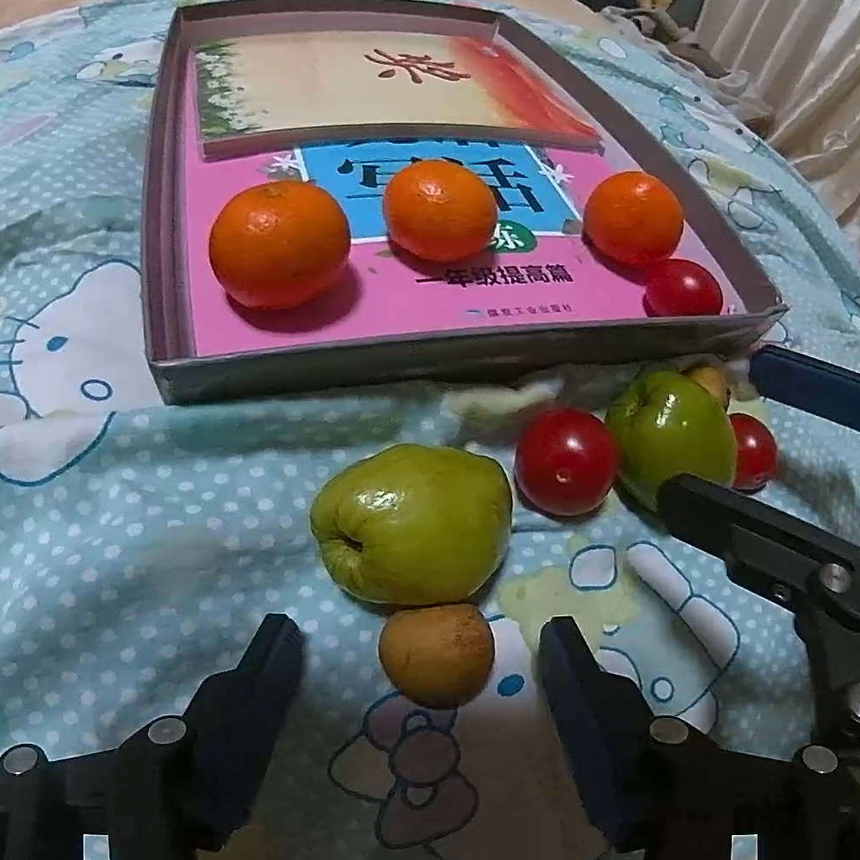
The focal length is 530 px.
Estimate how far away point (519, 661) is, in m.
0.134
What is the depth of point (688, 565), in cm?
16.5
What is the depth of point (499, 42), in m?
0.271
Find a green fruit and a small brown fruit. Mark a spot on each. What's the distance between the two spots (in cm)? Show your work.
Green fruit: pixel (411, 524), depth ≈ 11.4 cm
Small brown fruit: pixel (435, 652), depth ≈ 11.6 cm
Offset in the image plane ≈ 3.0 cm
Depth offset = 11.6 - 11.4 = 0.2 cm
Total distance = sqrt(offset in the image plane^2 + depth offset^2) = sqrt(3.0^2 + 0.2^2) = 3.0 cm
